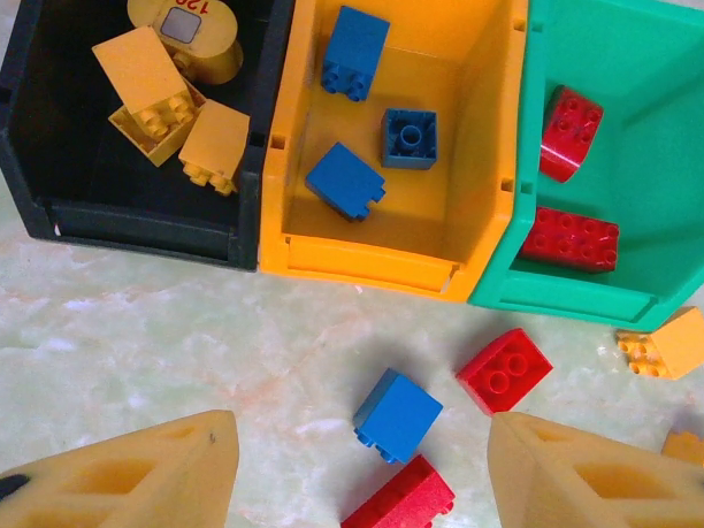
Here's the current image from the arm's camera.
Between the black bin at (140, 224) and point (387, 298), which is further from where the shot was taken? point (387, 298)
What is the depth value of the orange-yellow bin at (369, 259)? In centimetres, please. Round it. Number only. 24
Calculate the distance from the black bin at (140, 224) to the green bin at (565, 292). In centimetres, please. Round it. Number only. 24
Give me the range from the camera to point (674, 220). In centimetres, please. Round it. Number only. 26
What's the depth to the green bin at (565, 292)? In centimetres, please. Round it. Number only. 26
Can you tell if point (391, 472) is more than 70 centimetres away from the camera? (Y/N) N
